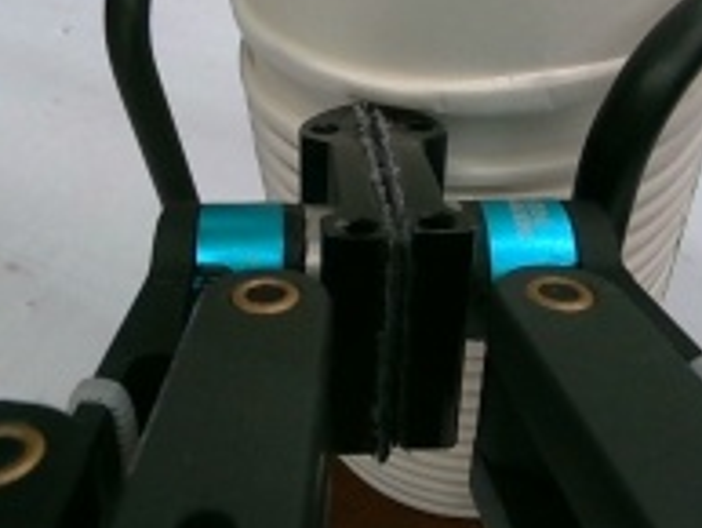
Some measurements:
1. What's the z-distance of the surface at (605, 71) from the camera (cm)? Just the number.
9.4
2. How far is the surface at (543, 56) to the surface at (605, 71) (cm)? Just the number.
0.8
3. Between the surface at (60, 373) and the surface at (660, 183), which is nearer the lens?
surface at (660, 183)
